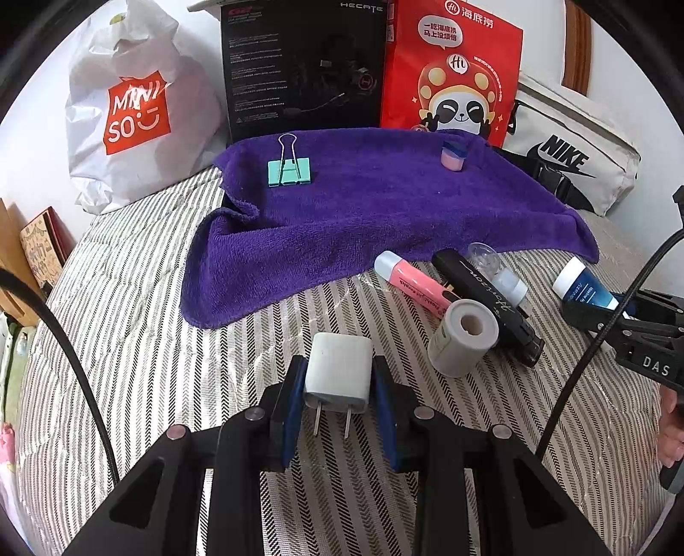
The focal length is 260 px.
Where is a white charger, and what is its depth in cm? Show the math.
Position in the image: (340, 359)
Endpoints: (305, 382), (369, 389)
Apparent size = √((369 - 305)² + (389 - 382)²) = 64 px
Physical size ≈ 2.5 cm
Depth = focal length × physical size / apparent size = 260 × 2.5 / 64 = 10.2 cm
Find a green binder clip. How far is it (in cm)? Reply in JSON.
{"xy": [293, 170], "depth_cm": 23.2}
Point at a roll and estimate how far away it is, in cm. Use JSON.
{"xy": [466, 332], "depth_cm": 10.7}
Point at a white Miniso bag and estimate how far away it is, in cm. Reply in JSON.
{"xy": [145, 153], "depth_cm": 20.2}
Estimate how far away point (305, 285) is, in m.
0.16
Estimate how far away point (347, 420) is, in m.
0.10
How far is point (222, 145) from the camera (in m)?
0.29
